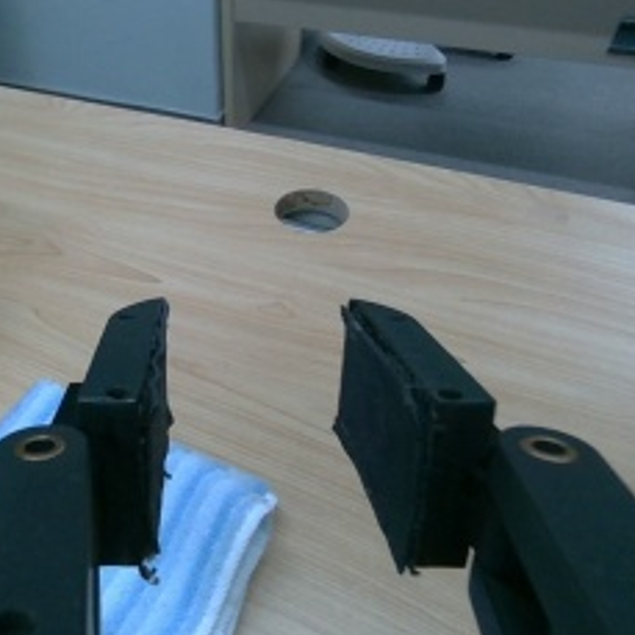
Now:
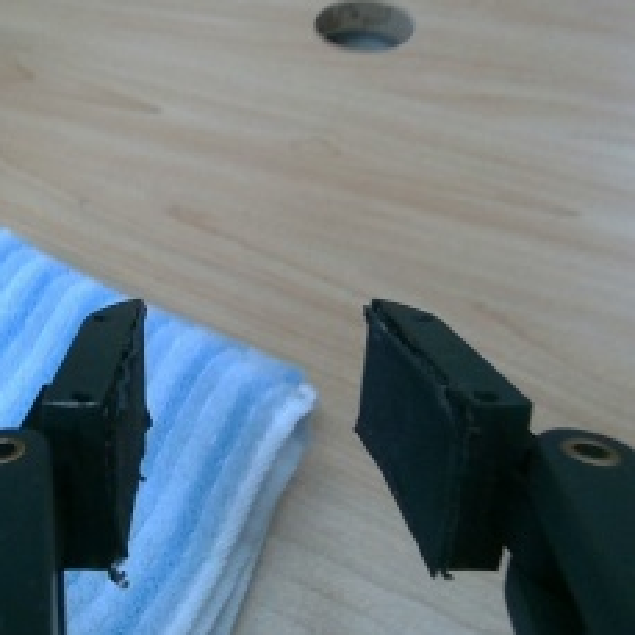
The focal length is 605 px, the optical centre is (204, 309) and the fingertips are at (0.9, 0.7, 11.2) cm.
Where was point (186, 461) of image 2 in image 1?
[189, 548]
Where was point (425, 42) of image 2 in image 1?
[357, 226]
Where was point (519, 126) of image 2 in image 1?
[425, 292]
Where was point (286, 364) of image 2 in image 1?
[256, 478]
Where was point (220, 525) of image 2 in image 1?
[212, 590]
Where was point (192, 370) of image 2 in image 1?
[191, 484]
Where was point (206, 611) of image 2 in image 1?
out of view
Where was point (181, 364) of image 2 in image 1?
[184, 480]
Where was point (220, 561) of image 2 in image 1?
[213, 616]
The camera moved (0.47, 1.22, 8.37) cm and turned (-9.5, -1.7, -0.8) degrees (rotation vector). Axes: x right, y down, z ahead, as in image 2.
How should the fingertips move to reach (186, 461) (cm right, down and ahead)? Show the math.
Same point in image 1: (189, 548)
Lens distortion: small
Corrected for the turn = (189, 548) rotated by (9.5, 1.7, 0.8) degrees = (205, 438)
Disparity in y = 438 - 461 = -23 px
Pixels from centre = 438 - 309 = 129 px
Depth = (focal length · move down - pixels from centre · move ahead) / disparity = (605 · 1.22 - 129 · 8.37) / (-23) = (738.1 - 1079.73) / (-23) = -341.63 / (-23) = 14.9 cm
Right of the camera = (x - centre x) · depth / focal length = (186 - 204) · 14.9 / 605 = -0.4 cm
Down from the camera = (y - centre y) · depth / focal length = (461 - 309) · 14.9 / 605 = 3.7 cm
Offset = (right, down, depth) - fingertips = (-0.4, 3.7, 14.9) - (0.9, 0.7, 11.2) = (-1.3, 3.0, 3.7) cm
Would the fingertips close on that exact spot? no
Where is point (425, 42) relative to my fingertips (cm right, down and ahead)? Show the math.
Same point in image 1: (357, 226)
Lens distortion: small
Corrected for the turn = (357, 226) rotated by (9.5, 1.7, 0.8) degrees = (384, 122)
Disparity in y = 122 - 42 = 80 px
Pixels from centre = 122 - 309 = -187 px
Depth = (focal length · move down - pixels from centre · move ahead) / disparity = (605 · 1.22 - (-187) · 8.37) / 80 = (738.1 - (-1565.19)) / 80 = 2303.29 / 80 = 28.8 cm
Right of the camera ≈ 10.7 cm
Down from the camera ≈ -12.9 cm
Offset = (right, down, depth) - fingertips = (10.7, -12.9, 28.8) - (0.9, 0.7, 11.2) = (9.8, -13.6, 17.6) cm
Would the fingertips close on that exact spot? no
